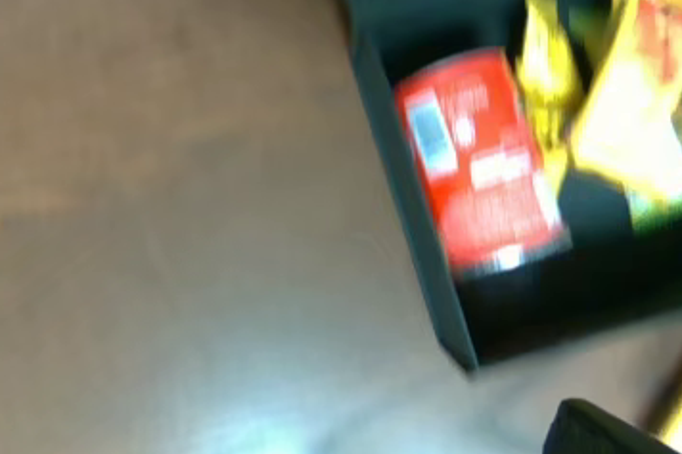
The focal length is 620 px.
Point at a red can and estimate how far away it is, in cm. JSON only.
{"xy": [493, 207], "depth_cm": 30.4}
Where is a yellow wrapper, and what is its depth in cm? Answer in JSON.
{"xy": [667, 16], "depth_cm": 31.3}
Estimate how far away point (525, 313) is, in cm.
36.4
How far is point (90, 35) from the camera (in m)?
0.406
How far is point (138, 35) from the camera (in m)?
0.402
